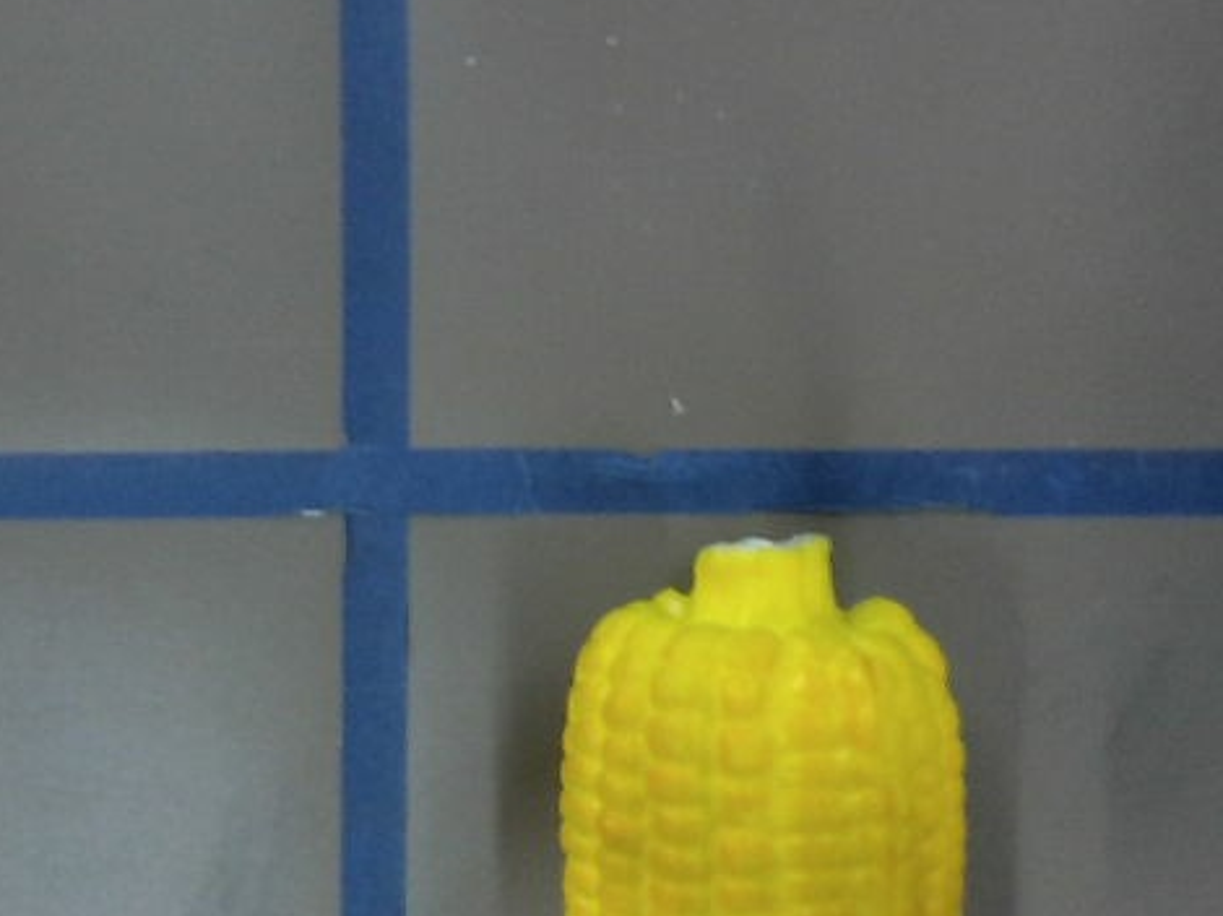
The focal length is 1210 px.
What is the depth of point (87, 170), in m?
0.177
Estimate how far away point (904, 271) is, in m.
0.174
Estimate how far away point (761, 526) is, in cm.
17.8
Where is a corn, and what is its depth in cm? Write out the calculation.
Position in the image: (763, 797)
Opposite edges: (565, 871), (961, 871)
Size in the image = 961 - 565 = 396 px
Physical size ≈ 4.9 cm
Depth = focal length * physical size / size in the image = 1210 * 4.9 / 396 = 15.0 cm
